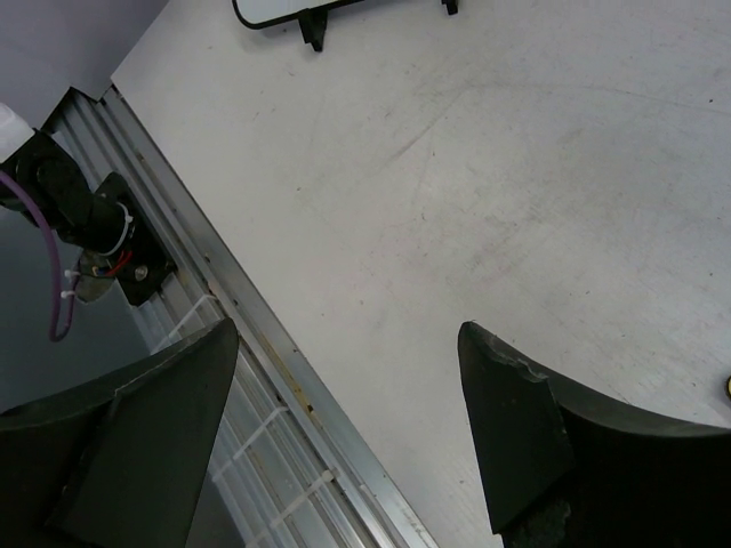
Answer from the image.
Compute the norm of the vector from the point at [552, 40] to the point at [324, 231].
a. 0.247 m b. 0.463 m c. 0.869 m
a

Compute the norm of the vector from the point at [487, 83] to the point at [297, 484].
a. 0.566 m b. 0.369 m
b

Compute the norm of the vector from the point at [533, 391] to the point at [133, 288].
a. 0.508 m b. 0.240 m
a

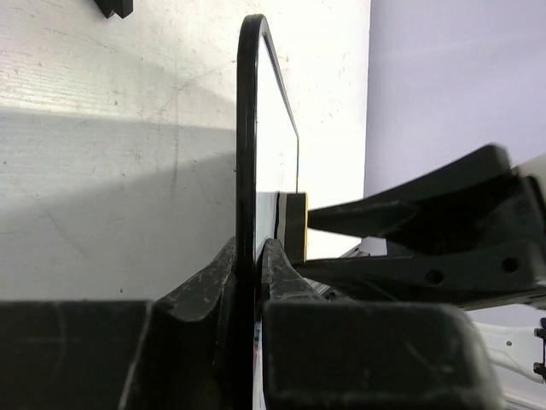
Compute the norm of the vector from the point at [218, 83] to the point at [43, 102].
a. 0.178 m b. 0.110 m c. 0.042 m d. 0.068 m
a

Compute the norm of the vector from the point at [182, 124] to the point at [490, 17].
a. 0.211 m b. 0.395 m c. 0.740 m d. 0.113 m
c

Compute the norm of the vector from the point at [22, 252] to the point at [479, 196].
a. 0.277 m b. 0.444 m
a

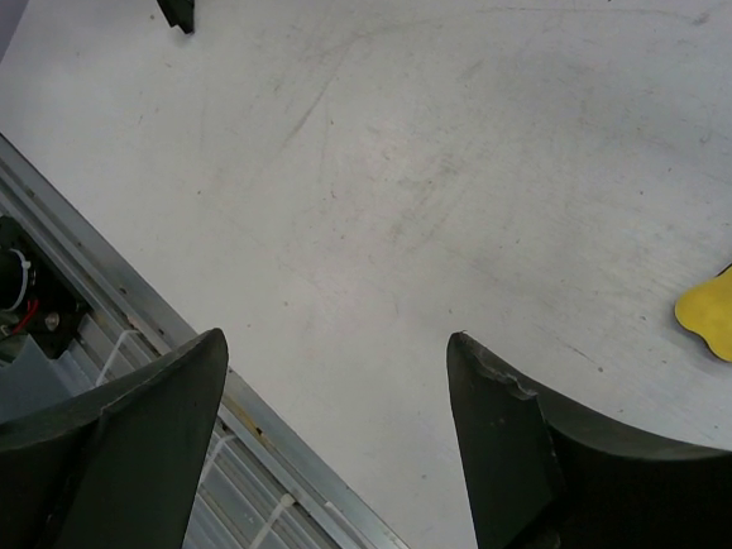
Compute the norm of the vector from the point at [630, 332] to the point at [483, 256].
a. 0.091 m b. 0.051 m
a

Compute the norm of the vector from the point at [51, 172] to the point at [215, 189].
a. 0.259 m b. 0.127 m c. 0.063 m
a

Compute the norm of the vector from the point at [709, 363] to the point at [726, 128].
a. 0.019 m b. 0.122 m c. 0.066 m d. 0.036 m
b

